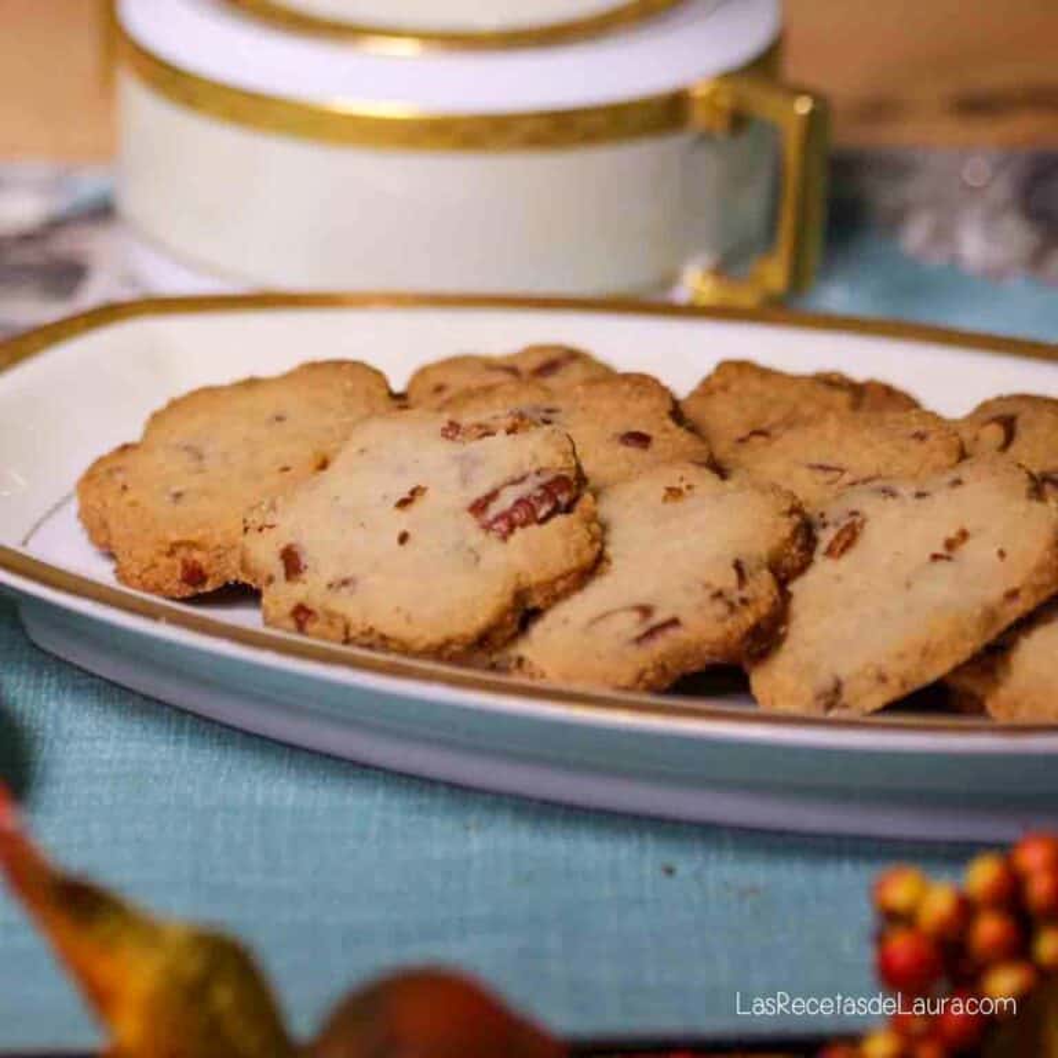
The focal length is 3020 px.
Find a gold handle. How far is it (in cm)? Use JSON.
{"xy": [796, 183], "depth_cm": 69.8}
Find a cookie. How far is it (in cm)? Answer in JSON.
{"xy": [427, 535], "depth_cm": 53.4}
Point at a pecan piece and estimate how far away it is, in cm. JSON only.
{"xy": [524, 503], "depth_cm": 53.2}
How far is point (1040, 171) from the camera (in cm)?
82.5
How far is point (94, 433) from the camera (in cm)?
62.0
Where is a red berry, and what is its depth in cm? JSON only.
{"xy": [908, 960], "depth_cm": 44.2}
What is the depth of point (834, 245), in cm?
79.4
